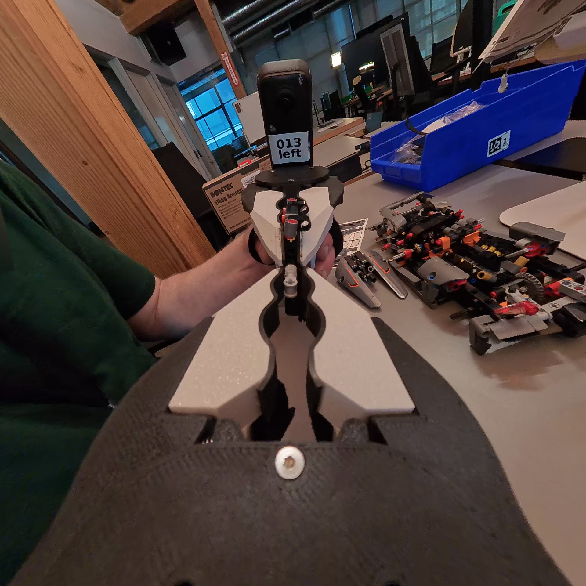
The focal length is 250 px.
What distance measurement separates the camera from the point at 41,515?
0.20 m

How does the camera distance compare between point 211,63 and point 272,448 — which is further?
point 211,63

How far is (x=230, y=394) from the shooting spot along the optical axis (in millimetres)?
66

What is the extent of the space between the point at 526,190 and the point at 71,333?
0.61m

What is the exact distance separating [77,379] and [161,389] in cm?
27.4

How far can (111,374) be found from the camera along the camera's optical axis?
28.4 cm

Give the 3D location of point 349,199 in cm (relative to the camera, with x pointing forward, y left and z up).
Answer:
(60.9, -14.0, 23.3)

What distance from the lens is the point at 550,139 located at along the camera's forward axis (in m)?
0.45

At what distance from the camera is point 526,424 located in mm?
162

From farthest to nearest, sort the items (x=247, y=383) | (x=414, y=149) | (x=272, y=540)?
1. (x=414, y=149)
2. (x=247, y=383)
3. (x=272, y=540)

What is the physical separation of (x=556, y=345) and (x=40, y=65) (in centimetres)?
88.2

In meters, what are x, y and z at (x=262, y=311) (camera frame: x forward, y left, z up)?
(0.097, 0.012, -0.007)

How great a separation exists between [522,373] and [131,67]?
17.798 feet

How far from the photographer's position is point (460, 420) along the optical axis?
0.06 metres

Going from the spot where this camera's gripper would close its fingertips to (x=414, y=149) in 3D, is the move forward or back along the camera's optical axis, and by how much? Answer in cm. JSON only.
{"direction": "forward", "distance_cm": 37.6}

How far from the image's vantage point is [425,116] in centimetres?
57.6

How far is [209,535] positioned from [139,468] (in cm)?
2.2

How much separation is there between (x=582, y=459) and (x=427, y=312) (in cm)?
14.3

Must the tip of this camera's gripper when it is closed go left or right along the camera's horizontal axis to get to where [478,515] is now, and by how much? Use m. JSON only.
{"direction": "right", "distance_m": 0.032}

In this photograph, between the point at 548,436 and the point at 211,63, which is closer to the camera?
the point at 548,436

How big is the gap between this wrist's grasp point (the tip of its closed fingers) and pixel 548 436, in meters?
0.19

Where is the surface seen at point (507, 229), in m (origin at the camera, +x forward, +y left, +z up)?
(0.310, -0.271, 0.080)

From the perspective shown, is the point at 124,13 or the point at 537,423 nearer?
the point at 537,423

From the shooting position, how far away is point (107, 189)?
1.958ft

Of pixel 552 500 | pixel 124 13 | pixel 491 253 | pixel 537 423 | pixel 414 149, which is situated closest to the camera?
pixel 552 500

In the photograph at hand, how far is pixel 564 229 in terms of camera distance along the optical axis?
0.27m

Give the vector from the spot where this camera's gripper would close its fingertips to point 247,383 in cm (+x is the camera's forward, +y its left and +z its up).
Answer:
(-8.3, 1.3, -4.0)
